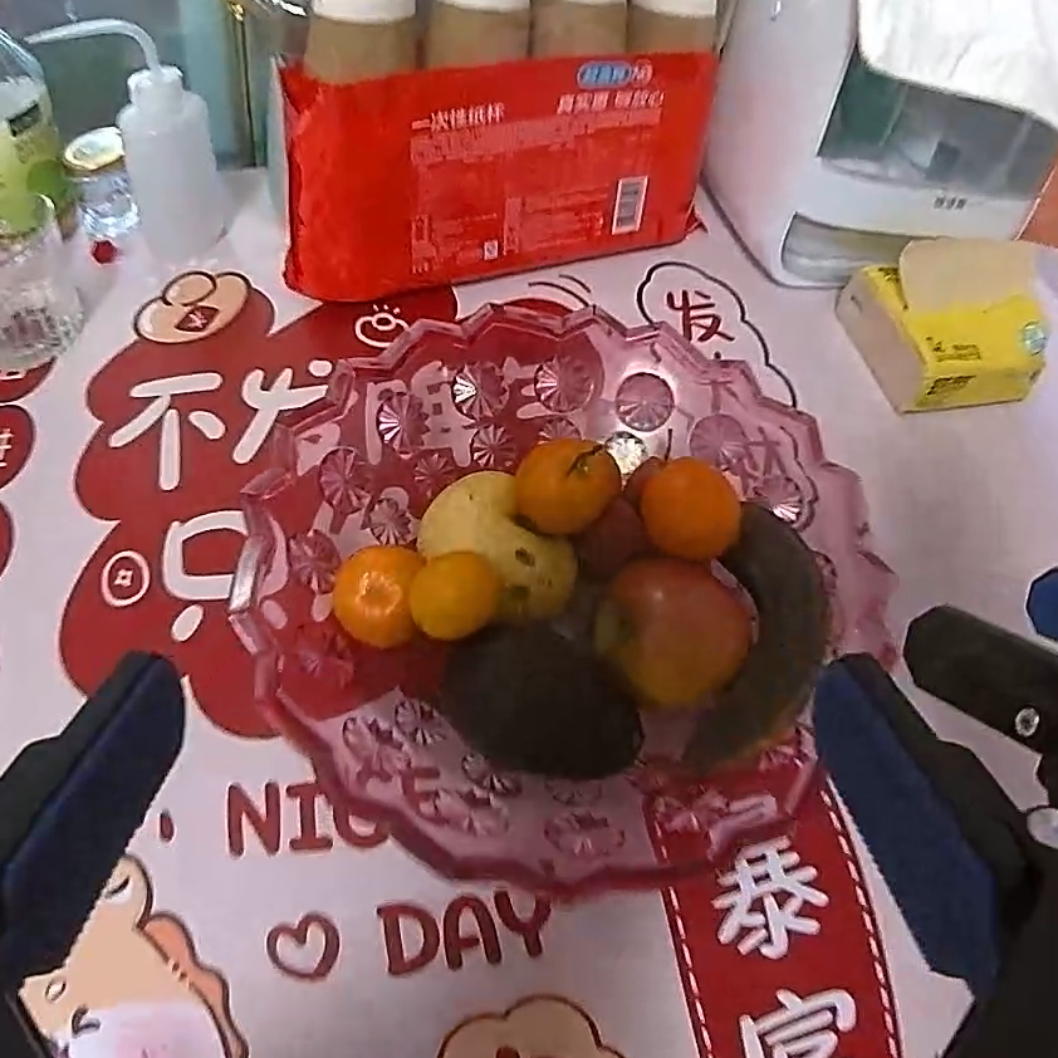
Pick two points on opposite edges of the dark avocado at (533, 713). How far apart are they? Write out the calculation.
Real size ≈ 5.7 cm
Opposite edges: (485, 758), (596, 656)
Apparent size = √((596 - 485)² + (758 - 656)²) = 151 px
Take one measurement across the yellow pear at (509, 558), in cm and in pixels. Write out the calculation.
Real size ≈ 6.8 cm
Opposite edges: (442, 491), (558, 607)
Apparent size = √((558 - 442)² + (607 - 491)²) = 164 px
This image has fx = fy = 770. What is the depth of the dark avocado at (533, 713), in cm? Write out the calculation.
Distance = focal length × real size / apparent size = 770 × 5.7 / 151 = 29.1 cm
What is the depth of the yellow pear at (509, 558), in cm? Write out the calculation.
Distance = focal length × real size / apparent size = 770 × 6.8 / 164 = 31.9 cm
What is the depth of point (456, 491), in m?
0.32
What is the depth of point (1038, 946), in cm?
4.8
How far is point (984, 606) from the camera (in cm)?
37.6
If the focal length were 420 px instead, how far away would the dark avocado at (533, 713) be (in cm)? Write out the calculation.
Distance = focal length × real size / apparent size = 420 × 5.7 / 151 = 15.9 cm
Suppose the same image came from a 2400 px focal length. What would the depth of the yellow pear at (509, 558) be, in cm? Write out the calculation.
Distance = focal length × real size / apparent size = 2400 × 6.8 / 164 = 99.5 cm
